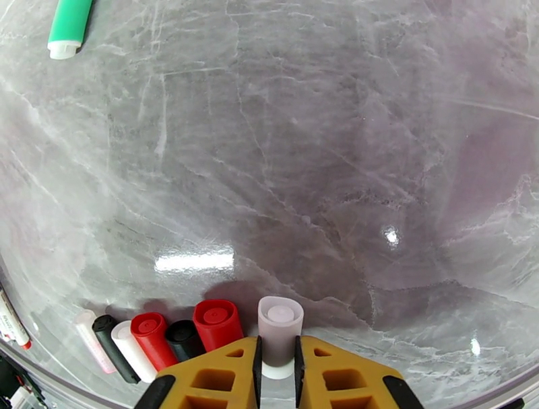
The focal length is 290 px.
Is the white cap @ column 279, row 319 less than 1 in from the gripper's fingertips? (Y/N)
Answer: Y
